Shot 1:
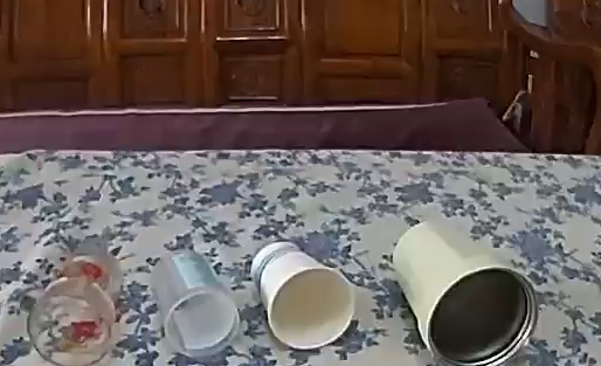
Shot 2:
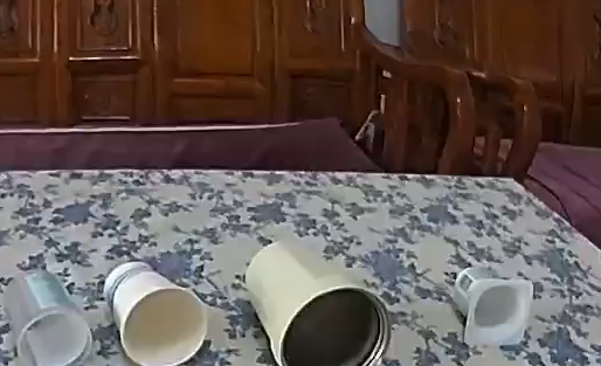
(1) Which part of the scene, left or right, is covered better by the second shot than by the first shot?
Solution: right
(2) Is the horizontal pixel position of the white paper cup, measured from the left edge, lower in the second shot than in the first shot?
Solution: yes
